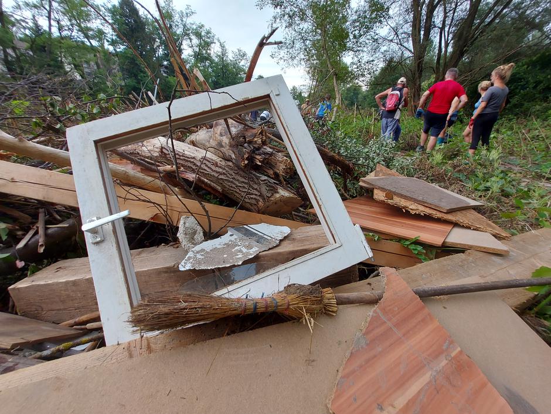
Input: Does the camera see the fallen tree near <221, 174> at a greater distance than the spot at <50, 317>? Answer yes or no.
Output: yes
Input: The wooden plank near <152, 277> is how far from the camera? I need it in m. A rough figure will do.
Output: 0.95 m
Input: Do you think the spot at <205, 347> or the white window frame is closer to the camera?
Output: the spot at <205, 347>
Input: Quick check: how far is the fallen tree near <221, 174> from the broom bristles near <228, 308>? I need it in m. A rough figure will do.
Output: 0.78 m
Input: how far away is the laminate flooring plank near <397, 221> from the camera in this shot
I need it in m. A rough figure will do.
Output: 1.36 m
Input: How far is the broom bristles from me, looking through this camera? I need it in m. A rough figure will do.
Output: 0.63 m
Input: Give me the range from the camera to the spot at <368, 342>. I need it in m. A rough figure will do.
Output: 0.66 m
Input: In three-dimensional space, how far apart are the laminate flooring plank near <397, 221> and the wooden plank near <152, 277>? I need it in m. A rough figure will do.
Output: 1.09 m
